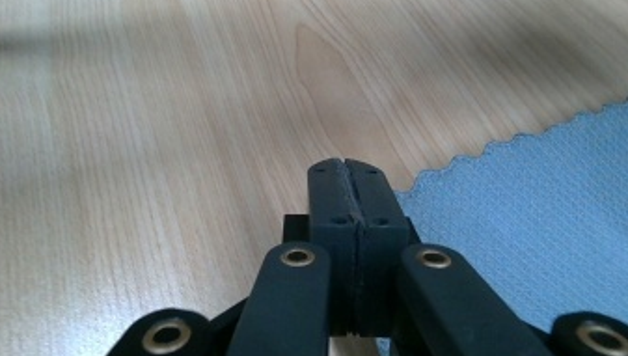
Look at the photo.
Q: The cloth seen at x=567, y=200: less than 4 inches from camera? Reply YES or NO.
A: NO.
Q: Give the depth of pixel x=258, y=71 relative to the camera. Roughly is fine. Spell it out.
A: Seven inches.
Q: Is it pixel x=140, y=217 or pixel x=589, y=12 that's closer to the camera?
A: Pixel x=140, y=217.
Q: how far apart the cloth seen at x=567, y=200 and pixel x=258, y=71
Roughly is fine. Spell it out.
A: Five inches.
